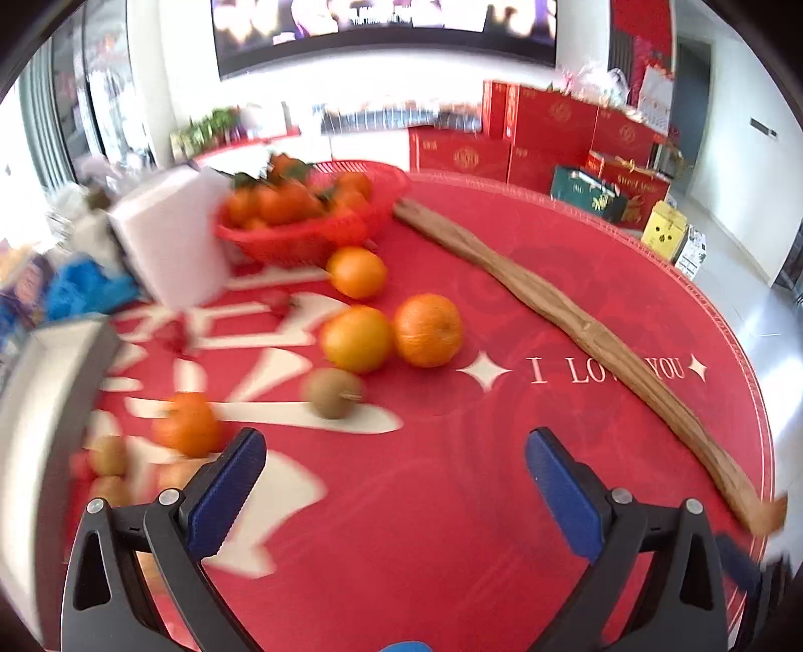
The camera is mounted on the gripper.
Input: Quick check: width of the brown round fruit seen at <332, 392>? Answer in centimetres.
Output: It's about 2.7 centimetres across.
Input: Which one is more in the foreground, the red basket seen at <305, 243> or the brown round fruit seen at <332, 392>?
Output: The brown round fruit, by the look of it.
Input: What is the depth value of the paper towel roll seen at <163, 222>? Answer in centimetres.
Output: Maybe 16.0 centimetres.
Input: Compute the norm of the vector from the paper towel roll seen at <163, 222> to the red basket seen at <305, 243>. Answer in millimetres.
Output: 109 millimetres or so.
